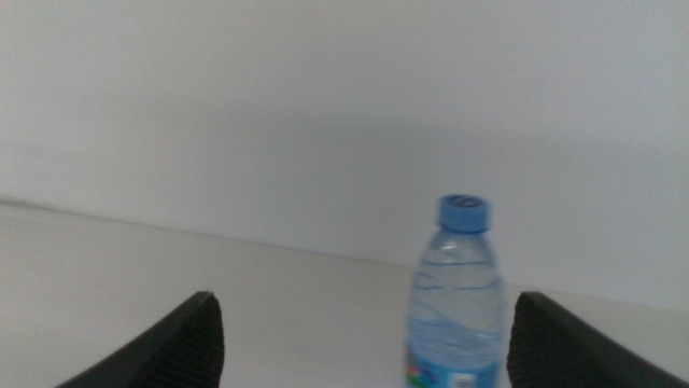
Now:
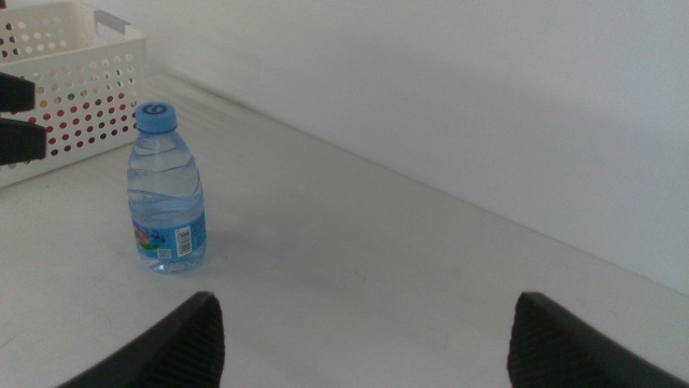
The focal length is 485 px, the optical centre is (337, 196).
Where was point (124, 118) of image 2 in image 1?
out of view
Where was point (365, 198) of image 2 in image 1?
[177, 279]
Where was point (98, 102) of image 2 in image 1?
out of view
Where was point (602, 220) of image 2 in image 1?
[422, 242]
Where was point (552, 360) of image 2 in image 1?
on the gripper
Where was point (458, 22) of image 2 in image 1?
[233, 73]
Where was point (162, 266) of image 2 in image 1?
out of view
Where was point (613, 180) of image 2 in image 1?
[418, 198]
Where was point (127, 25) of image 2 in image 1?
out of view
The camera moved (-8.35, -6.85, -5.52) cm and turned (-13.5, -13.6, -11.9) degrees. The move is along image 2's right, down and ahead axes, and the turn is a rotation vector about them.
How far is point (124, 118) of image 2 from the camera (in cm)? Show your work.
In image 1: out of view, so can't triangulate
Depth by eye ≈ 62.9 cm
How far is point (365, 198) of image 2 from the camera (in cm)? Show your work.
In image 1: (177, 279)
Lens distortion: small
Corrected for the turn = (177, 279) rotated by (13.5, 13.6, 11.9) degrees = (297, 142)
Disparity in x = 297 − 365 = -68 px
Pixels from centre = 297 − 337 = -40 px
Depth = (focal length × move right − pixels from centre × move ahead) / disparity = (485 × (-8.35) − (-40) × (-5.52)) / (-68) = (-4049.75 − 220.8) / (-68) = -4270.55 / (-68) = 62.8 cm
